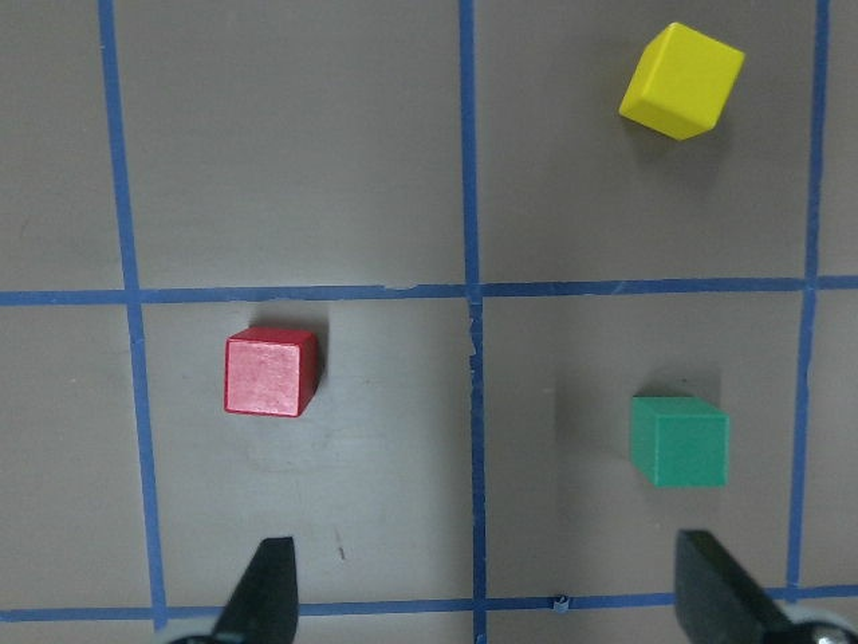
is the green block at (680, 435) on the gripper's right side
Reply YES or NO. YES
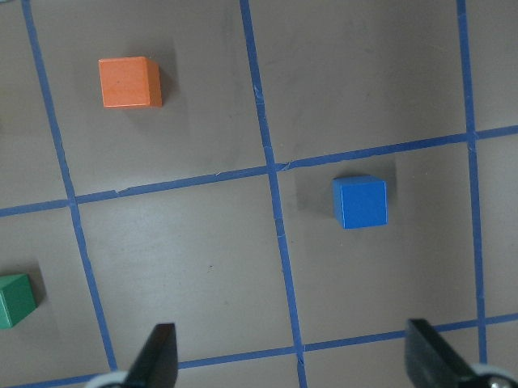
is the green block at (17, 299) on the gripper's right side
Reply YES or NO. NO
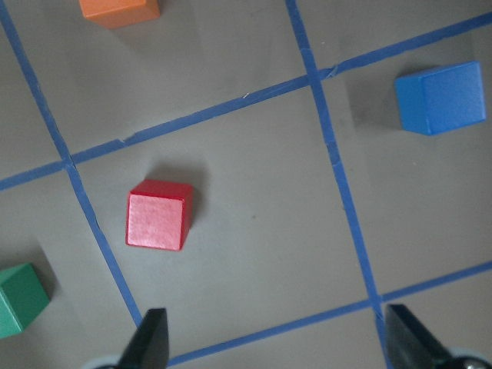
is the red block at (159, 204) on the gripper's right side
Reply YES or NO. NO
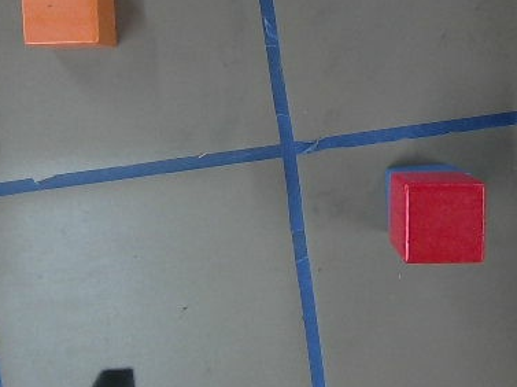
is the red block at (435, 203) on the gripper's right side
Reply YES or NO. YES
